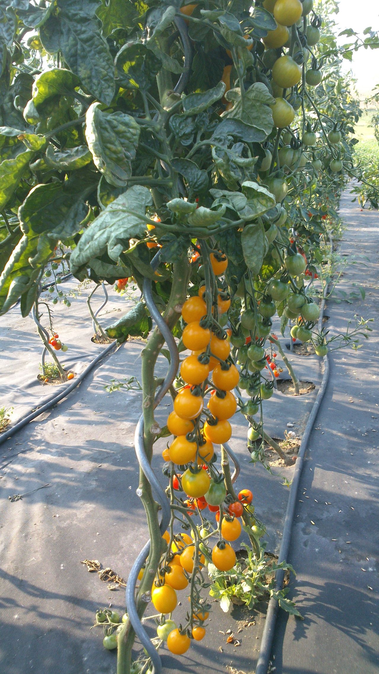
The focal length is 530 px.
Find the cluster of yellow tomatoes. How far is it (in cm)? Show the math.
Location: (200, 463)
Edge pixels: (184, 652), (216, 253)
Span in pixels = sqrt((216 - 184)**2 + (652 - 253)**2) = 400 px
True span ~ 42.0 cm
Distance from the camera = focal length * true span / span in pixels = 530 * 42.0 / 400 = 55.6 cm
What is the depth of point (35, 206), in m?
0.439
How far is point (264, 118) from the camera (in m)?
0.463
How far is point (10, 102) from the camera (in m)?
0.469
